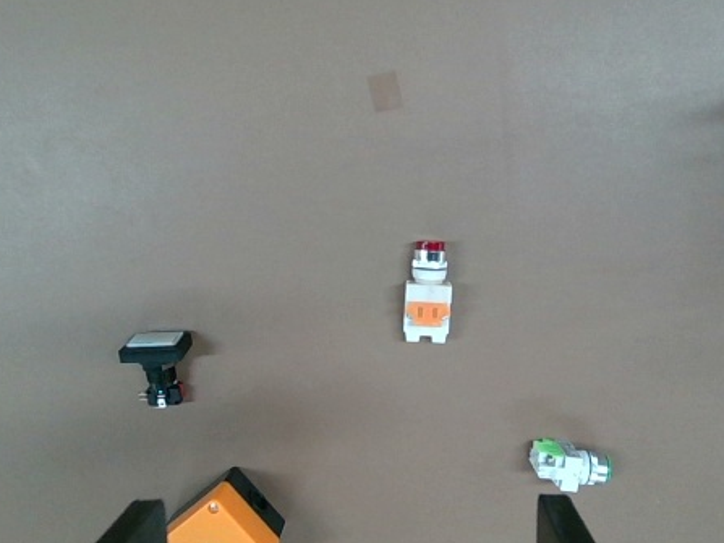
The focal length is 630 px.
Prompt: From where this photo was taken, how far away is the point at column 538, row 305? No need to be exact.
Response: 525 mm

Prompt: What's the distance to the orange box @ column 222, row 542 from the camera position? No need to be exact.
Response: 495 mm

